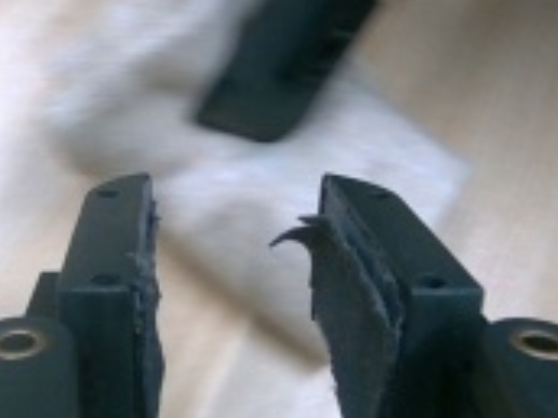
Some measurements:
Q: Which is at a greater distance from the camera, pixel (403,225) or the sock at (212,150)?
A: The sock at (212,150).
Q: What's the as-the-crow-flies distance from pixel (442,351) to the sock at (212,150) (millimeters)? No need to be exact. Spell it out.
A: Ninety-four millimetres.
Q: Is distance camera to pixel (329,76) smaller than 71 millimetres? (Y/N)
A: N.
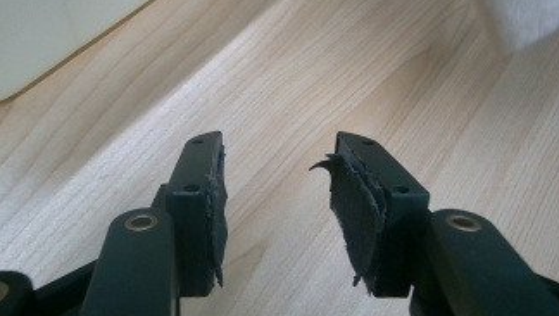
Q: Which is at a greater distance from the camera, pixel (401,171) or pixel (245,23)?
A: Pixel (245,23).
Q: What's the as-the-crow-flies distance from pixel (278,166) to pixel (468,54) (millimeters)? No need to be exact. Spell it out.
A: One hundred thirty-four millimetres.
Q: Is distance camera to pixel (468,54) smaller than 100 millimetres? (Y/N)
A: N.
